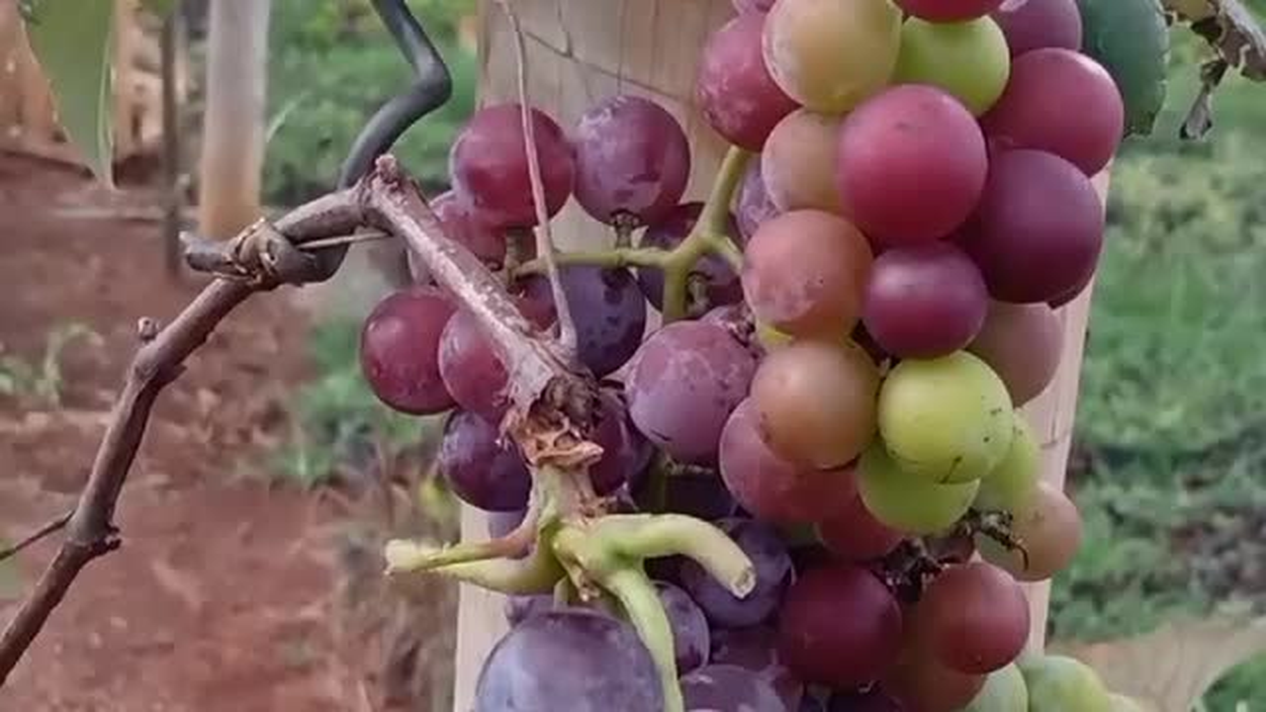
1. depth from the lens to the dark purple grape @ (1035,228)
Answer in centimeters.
48.1 cm
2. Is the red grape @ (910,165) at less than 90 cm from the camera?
Yes
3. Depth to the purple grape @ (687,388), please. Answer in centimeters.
51.1 cm
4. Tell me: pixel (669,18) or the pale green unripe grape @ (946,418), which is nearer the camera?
The pale green unripe grape @ (946,418)
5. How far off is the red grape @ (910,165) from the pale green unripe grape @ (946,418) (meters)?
0.036 m
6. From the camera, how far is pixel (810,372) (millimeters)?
478 mm
